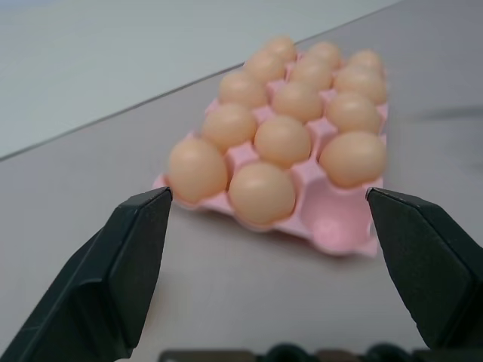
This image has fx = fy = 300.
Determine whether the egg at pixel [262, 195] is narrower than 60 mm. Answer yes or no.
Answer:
yes
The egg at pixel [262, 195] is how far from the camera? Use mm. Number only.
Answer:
166
